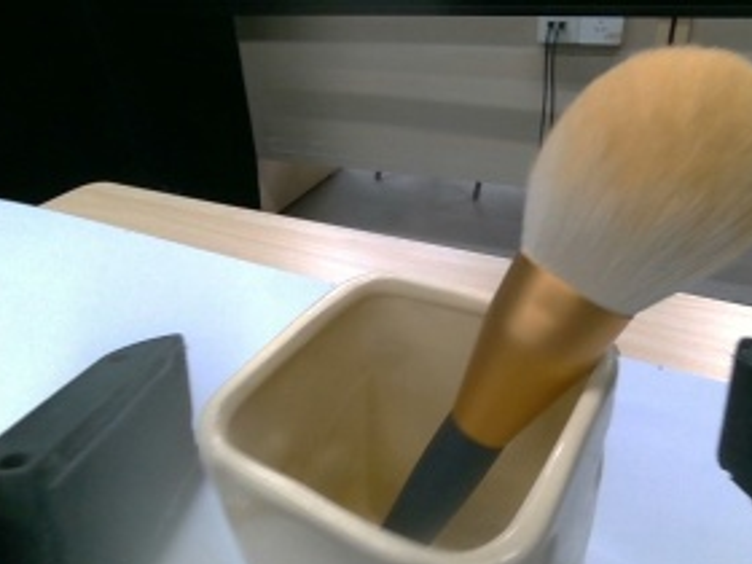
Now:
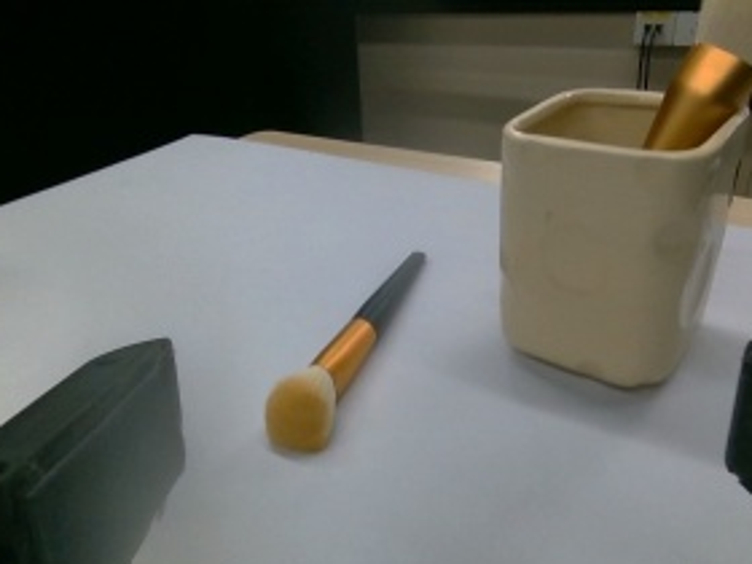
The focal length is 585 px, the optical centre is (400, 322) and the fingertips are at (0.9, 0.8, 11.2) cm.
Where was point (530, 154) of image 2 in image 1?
[230, 487]
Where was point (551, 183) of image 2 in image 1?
[273, 542]
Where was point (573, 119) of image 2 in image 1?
[366, 315]
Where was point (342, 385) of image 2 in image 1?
out of view
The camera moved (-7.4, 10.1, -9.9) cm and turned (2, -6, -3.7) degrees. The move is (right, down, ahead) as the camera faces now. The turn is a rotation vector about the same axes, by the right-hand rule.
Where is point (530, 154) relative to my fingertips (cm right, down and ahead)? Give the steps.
Same point in image 1: (230, 487)
Lens distortion: small
Without the rotation = (230, 487) rotated by (-2, 6, 3.7) degrees = (283, 496)
Shift in y = 496 - 154 = 342 px
Pixels from centre = 496 - 322 = 174 px
Depth = (focal length * move down - pixels from centre * move ahead) / shift = (585 * 10.1 - 174 * (-9.9)) / 342 = (5908.5 - (-1722.6)) / 342 = 7631.1 / 342 = 22.3 cm
Right of the camera = (x - centre x) * depth / focal length = (530 - 400) * 22.3 / 585 = 5.0 cm
Down from the camera = (y - centre y) * depth / focal length = (154 - 322) * 22.3 / 585 = -6.4 cm
From the fingertips = (right, down, depth) - fingertips = (5.0, -6.4, 22.3) - (0.9, 0.8, 11.2) = (4.1, -7.2, 11.1) cm
Between the fingers? no
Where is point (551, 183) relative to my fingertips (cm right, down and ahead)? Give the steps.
Same point in image 1: (273, 542)
Lens distortion: small
Without the rotation = (273, 542) rotated by (-2, 6, 3.7) degrees = (320, 555)
Shift in y = 555 - 183 = 372 px
Pixels from centre = 555 - 322 = 233 px
Depth = (focal length * move down - pixels from centre * move ahead) / shift = (585 * 10.1 - 233 * (-9.9)) / 372 = (5908.5 - (-2306.7)) / 372 = 8215.2 / 372 = 22.1 cm
Right of the camera = (x - centre x) * depth / focal length = (551 - 400) * 22.1 / 585 = 5.7 cm
Down from the camera = (y - centre y) * depth / focal length = (183 - 322) * 22.1 / 585 = -5.3 cm
From the fingertips = (right, down, depth) - fingertips = (5.7, -5.3, 22.1) - (0.9, 0.8, 11.2) = (4.8, -6.1, 10.9) cm
Between the fingers? no
